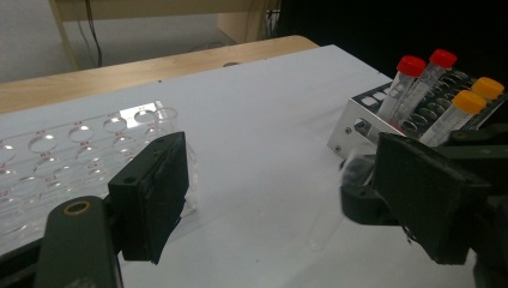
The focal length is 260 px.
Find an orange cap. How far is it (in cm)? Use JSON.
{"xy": [470, 102], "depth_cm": 21.0}
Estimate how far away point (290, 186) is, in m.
0.281
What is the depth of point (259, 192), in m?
0.269
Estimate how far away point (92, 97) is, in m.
0.333
